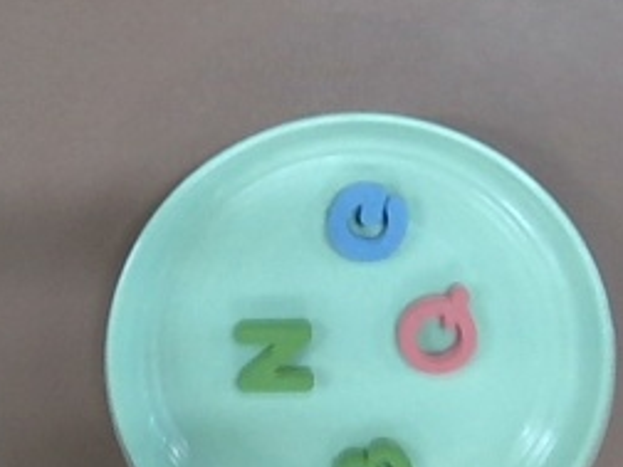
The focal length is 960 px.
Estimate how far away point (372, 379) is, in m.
0.401
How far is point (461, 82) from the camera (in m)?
0.374
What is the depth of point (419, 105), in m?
0.376
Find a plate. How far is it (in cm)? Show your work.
Location: (357, 361)
Opposite edges: (107, 359), (614, 359)
Span in pixels = 614 - 107 = 507 px
Actual span ~ 20.1 cm
Depth = focal length * actual span / span in pixels = 960 * 20.1 / 507 = 38.1 cm
